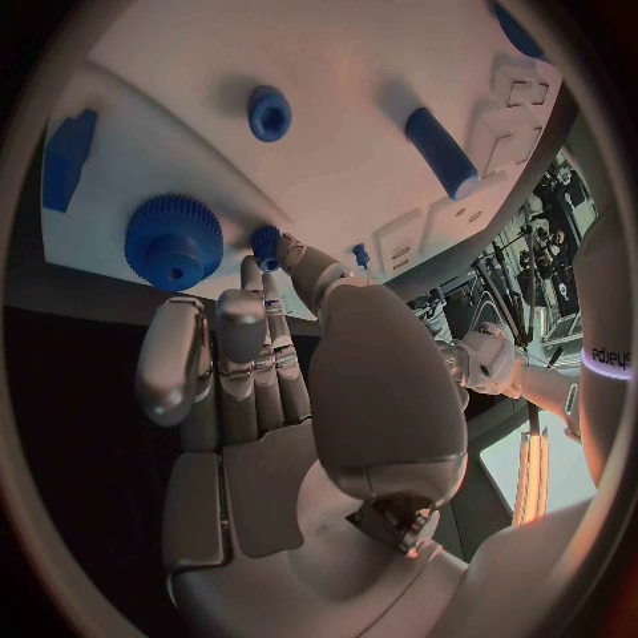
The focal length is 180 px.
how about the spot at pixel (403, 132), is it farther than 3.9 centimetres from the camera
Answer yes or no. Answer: Yes.
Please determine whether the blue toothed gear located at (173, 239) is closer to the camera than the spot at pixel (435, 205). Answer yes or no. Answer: Yes.
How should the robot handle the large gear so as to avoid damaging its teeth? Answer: It should grip the gear gently by its raised central hub.
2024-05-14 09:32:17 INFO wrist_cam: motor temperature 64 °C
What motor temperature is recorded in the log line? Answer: 64 °C
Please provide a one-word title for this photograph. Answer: Robotics
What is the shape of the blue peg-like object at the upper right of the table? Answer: It is a cylinder with a rounded end.
